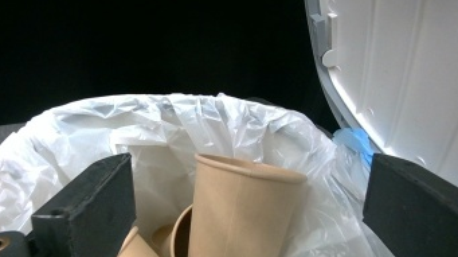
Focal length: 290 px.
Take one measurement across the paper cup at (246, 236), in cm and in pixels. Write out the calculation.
Real size ≈ 5.6 cm
Edges: (191, 227), (283, 242)
Size in pixels = √((283 − 191)² + (242 − 227)²) = 93 px
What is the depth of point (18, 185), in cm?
15.0
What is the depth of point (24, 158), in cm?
15.9
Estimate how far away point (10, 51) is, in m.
0.644
